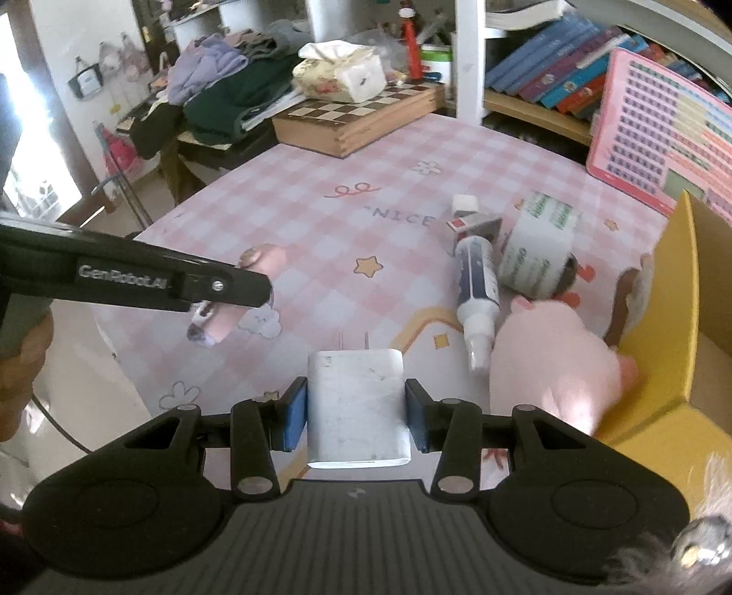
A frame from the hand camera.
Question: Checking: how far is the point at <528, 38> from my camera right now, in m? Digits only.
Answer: 0.393

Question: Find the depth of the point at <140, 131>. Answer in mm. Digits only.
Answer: 595

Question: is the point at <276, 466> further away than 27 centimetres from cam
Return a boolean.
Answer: false

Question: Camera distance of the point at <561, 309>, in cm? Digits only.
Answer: 18.7

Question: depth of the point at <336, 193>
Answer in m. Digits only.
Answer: 0.390

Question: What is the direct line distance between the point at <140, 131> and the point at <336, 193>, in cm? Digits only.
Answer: 56.9

